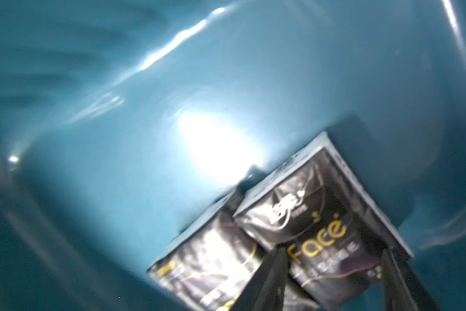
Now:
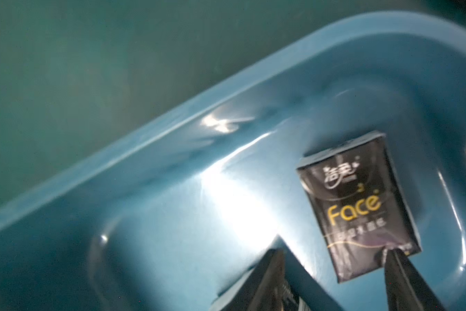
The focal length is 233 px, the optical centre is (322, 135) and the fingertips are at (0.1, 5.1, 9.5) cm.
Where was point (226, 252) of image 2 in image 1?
[183, 184]
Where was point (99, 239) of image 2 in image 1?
[7, 163]
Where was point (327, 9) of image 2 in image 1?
out of view
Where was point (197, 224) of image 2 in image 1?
[141, 149]
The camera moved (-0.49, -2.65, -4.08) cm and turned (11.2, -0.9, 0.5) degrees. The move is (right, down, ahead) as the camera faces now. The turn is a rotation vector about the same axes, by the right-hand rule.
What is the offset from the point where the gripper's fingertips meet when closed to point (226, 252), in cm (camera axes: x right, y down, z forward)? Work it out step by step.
Match in image 1: (183, 184)
Lens distortion: small
With the camera's turn undone = (183, 184) rotated by (-11.2, 0.9, -0.5) degrees = (180, 235)
Disparity in x = 180 − 226 = -46 px
Pixels from centre = 180 − 322 = -142 px
Depth = (focal length × move right − pixels from centre × move ahead) ÷ disparity = (233 × (-0.49) − (-142) × (-4.08)) ÷ (-46) = (-114.17 − 579.36) ÷ (-46) = -693.53 ÷ (-46) = 15.1 cm
Right of the camera ≈ -6.3 cm
Down from the camera ≈ 7.1 cm
From the fingertips = (right, down, depth) − fingertips = (-6.3, 7.1, 15.1) − (0.1, 5.1, 9.5) = (-6.4, 2.0, 5.6) cm
Between the fingers? no
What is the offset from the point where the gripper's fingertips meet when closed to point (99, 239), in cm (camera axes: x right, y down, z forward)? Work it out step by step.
Match in image 1: (7, 163)
Lens distortion: small
With the camera's turn undone = (7, 163) rotated by (-11.2, 0.9, -0.5) degrees = (4, 213)
Disparity in x = 4 − 99 = -95 px
Pixels from centre = 4 − 322 = -318 px
Depth = (focal length × move right − pixels from centre × move ahead) ÷ disparity = (233 × (-0.49) − (-318) × (-4.08)) ÷ (-95) = (-114.17 − 1297.44) ÷ (-95) = -1411.61 ÷ (-95) = 14.9 cm
Right of the camera ≈ -14.3 cm
Down from the camera ≈ 6.2 cm
From the fingertips = (right, down, depth) − fingertips = (-14.3, 6.2, 14.9) − (0.1, 5.1, 9.5) = (-14.4, 1.1, 5.4) cm
Between the fingers? no
